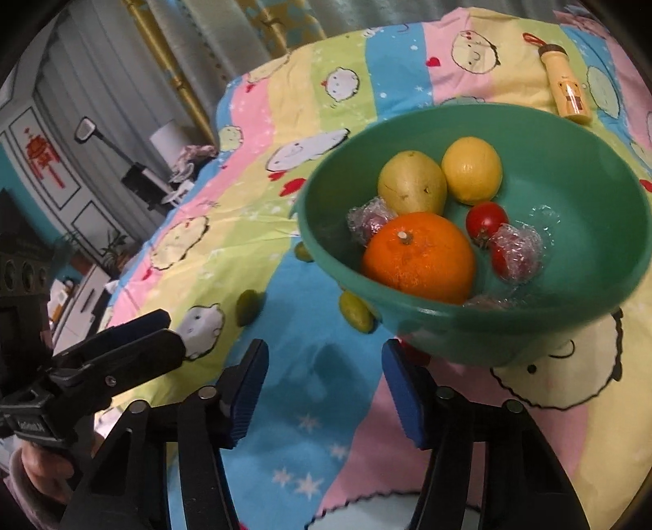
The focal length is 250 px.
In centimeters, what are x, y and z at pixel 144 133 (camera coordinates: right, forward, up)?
(-105.6, 101.5, 85.6)

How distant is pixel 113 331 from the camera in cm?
14.0

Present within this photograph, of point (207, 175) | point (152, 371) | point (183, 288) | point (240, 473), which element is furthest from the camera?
point (207, 175)

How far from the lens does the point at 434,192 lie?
15.5 cm

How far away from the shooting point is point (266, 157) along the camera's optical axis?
1.534 ft

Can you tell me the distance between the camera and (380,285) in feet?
0.246

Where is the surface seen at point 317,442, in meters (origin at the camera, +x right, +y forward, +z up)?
(-0.003, 0.112, -0.086)

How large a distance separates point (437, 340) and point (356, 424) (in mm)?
66

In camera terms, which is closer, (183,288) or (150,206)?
(183,288)

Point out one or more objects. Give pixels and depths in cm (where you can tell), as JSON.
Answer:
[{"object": "yellow lemon", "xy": [471, 169], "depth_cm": 15.1}, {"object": "pale yellow cylindrical bottle", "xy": [564, 88]}, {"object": "red cherry tomato", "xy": [487, 218], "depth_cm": 13.3}, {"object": "round teal plastic bowl", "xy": [611, 192]}, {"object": "yellow-green pear", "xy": [412, 184], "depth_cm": 15.7}]

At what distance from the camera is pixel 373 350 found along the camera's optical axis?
140mm

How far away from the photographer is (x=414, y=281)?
10.7 cm

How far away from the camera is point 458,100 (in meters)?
0.320

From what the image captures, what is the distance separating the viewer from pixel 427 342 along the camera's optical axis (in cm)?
9.0

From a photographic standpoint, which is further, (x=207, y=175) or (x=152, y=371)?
(x=207, y=175)

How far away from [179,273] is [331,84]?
0.460 meters

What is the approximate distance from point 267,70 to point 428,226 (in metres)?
0.633

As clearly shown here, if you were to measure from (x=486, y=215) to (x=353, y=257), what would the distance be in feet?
0.306
